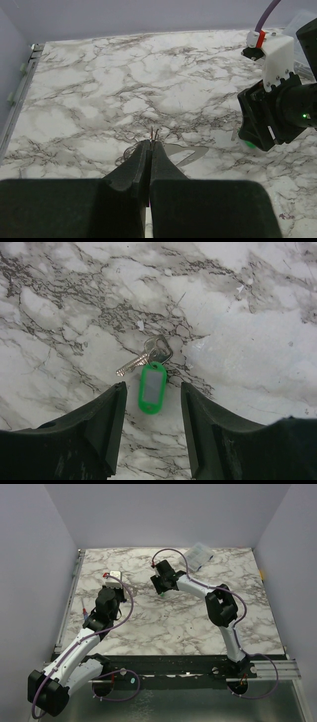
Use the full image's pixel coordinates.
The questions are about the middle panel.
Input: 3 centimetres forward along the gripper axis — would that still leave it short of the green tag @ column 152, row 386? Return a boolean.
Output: false
